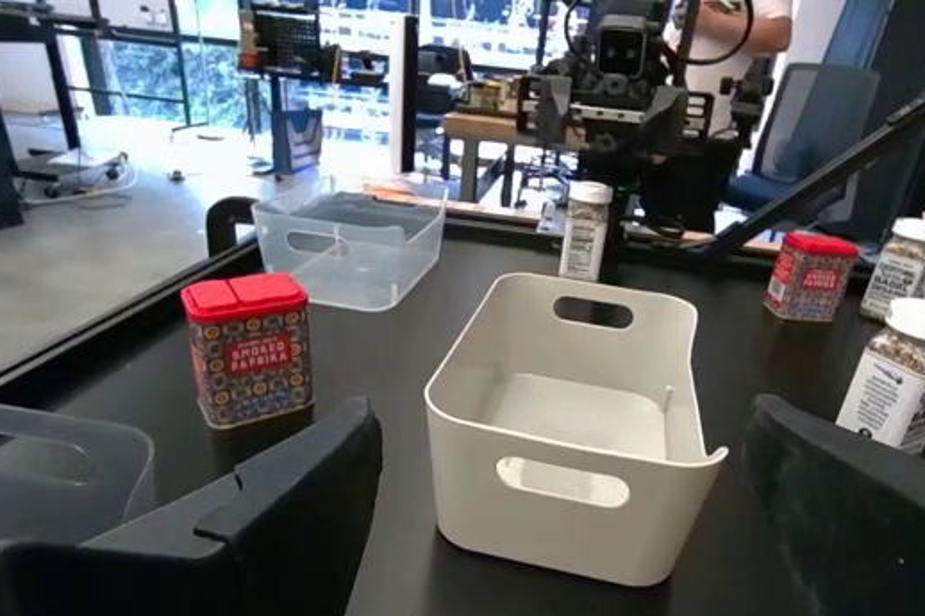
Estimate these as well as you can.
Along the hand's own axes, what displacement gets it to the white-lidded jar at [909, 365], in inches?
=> Move the gripper 9.6 inches to the right, 3.6 inches down and 9.4 inches forward.
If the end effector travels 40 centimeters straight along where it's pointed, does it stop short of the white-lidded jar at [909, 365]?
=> No
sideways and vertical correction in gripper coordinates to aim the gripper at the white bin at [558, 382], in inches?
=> The sideways and vertical offset from the gripper's axis to the white bin at [558, 382] is 1.1 inches to the right and 5.9 inches down.
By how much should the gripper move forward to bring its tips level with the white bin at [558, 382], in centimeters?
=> About 33.4 centimeters, forward only.
